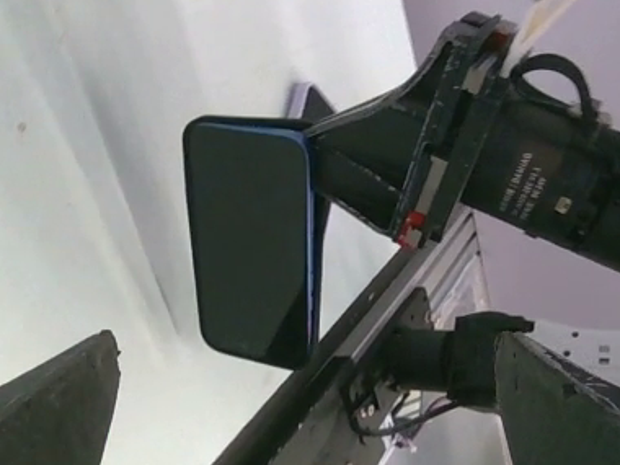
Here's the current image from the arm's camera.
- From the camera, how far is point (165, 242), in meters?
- The camera is 0.408 m from point (165, 242).
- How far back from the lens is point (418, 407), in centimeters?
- That's 68.5 cm.
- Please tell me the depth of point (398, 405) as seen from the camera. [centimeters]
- 63.7 cm or so.
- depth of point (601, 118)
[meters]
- About 0.272 m.
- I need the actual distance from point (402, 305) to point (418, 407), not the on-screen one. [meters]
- Close to 0.114 m.
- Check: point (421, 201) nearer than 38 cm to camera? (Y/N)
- Y
